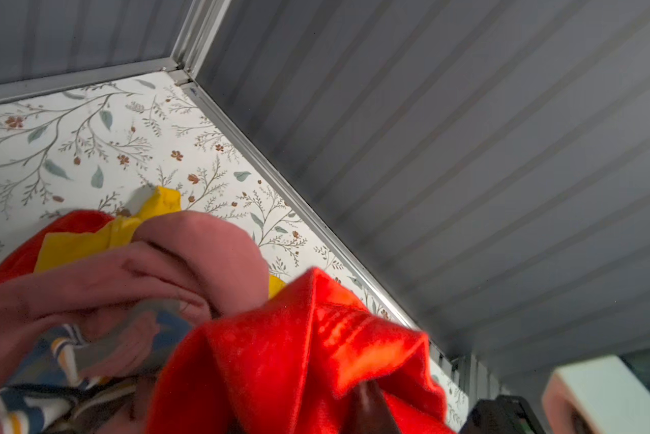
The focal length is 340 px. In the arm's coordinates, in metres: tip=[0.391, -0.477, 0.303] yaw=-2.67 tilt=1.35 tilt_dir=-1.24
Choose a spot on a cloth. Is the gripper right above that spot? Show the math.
Cloth: at (270, 367)
Spot straight below the gripper: (306, 381)
Offset right in the image ≈ -0.021 m
Offset up in the image ≈ -0.007 m, after correcting for the viewing angle (in raw pixels, the point is above the landing spot)
Image right, in the arm's axes = (cos(yaw), sin(yaw)) = (cos(-2.67), sin(-2.67)) = (-0.891, -0.454)
Image up, in the arm's axes = (-sin(yaw), cos(yaw)) = (0.454, -0.891)
Move = offset right * image right + offset up * image up = -0.021 * (-0.891, -0.454) + (-0.007) * (0.454, -0.891) = (0.016, 0.016) m
Goal = tip + move = (0.391, -0.477) + (0.016, 0.016) = (0.407, -0.461) m
Distance to move = sqrt(0.016^2 + 0.016^2) = 0.023 m
Lined up (within 0.02 m)? 0.023 >= 0.02, so no
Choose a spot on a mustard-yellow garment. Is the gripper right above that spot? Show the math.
Mustard-yellow garment: at (63, 245)
Spot straight below the gripper: (306, 381)
Offset right in the image ≈ -0.099 m
Offset up in the image ≈ 0.132 m
Image right, in the arm's axes = (cos(yaw), sin(yaw)) = (cos(-2.67), sin(-2.67)) = (-0.891, -0.454)
Image up, in the arm's axes = (-sin(yaw), cos(yaw)) = (0.454, -0.891)
Move = offset right * image right + offset up * image up = -0.099 * (-0.891, -0.454) + 0.132 * (0.454, -0.891) = (0.148, -0.073) m
Goal = tip + move = (0.391, -0.477) + (0.148, -0.073) = (0.539, -0.550) m
Distance to move = sqrt(0.148^2 + (-0.073)^2) = 0.165 m
Lined up (within 0.02 m)? 0.165 >= 0.02, so no
